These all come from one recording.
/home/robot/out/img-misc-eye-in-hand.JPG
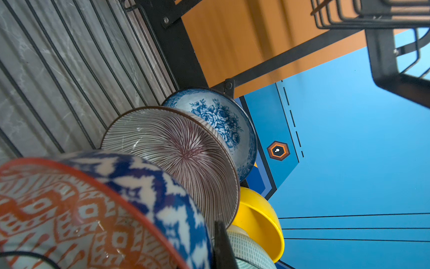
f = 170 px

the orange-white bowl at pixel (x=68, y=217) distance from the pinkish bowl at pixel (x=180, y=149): 9.2 cm
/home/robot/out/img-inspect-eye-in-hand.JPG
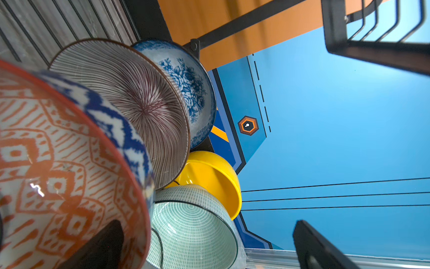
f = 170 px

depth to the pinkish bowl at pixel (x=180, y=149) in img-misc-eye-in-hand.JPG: 16.7 cm
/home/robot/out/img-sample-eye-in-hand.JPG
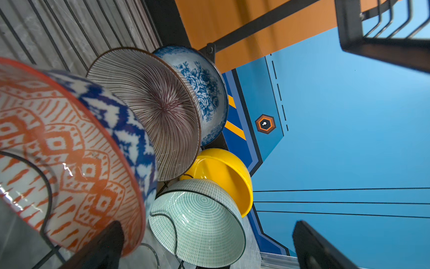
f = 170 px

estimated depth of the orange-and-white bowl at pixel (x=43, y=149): 12.0 cm
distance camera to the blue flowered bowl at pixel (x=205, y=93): 23.7 cm
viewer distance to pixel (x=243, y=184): 24.6 cm
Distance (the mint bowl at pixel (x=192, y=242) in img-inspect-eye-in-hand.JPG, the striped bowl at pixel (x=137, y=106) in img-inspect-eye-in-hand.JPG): 16.9 cm
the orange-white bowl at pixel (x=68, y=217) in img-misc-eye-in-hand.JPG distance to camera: 9.5 cm
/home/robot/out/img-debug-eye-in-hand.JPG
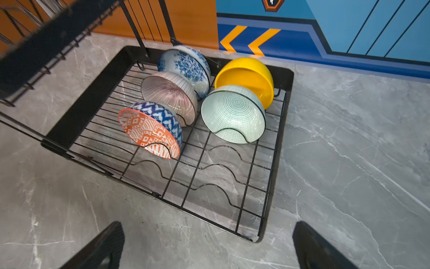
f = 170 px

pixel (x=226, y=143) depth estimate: 33.9 cm
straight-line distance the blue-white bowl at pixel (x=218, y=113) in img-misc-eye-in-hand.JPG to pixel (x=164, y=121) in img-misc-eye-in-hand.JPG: 8.7 cm
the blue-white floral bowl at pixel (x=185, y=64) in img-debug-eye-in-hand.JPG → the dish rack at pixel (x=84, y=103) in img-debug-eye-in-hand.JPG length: 23.8 cm
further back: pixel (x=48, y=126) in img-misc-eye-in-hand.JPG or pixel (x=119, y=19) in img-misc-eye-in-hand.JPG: pixel (x=119, y=19) in img-misc-eye-in-hand.JPG
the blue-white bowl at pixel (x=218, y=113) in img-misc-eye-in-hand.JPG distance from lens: 21.3 cm
